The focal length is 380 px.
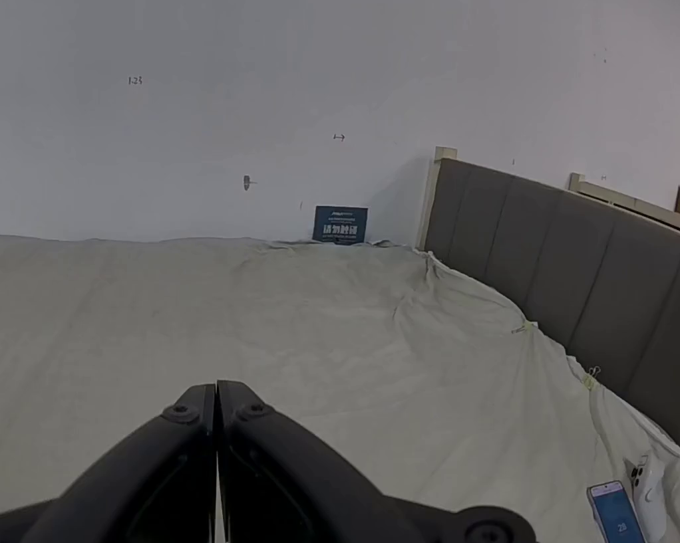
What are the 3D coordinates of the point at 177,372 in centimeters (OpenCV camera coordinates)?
(-22.6, 15.3, 50.2)

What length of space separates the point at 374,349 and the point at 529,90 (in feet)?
4.061

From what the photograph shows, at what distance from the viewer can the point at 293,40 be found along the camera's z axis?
0.942m

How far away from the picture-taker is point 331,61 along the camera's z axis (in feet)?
3.293

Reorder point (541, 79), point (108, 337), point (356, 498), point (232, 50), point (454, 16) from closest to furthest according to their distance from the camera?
point (356, 498), point (108, 337), point (232, 50), point (454, 16), point (541, 79)

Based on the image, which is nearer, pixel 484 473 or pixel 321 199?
pixel 484 473

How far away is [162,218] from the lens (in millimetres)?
1005

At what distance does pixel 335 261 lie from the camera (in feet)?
3.294

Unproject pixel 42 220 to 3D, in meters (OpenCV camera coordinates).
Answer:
(-0.874, -0.135, 0.870)

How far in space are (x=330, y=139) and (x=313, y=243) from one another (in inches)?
12.50

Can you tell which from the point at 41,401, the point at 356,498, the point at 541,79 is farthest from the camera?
the point at 541,79

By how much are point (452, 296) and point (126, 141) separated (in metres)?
0.945

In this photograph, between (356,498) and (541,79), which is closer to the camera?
(356,498)

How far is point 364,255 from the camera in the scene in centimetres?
107.7

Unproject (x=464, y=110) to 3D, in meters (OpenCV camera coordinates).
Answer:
(0.458, -0.528, 1.215)

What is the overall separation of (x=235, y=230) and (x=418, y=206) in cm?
62.0

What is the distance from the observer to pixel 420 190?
1.268 m

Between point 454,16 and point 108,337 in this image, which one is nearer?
point 108,337

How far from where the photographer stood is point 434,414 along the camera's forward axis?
52.1cm

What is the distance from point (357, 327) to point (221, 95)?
0.723m

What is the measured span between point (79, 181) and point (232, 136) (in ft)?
1.557

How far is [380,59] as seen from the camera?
1.051 m

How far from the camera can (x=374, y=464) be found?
0.431 metres
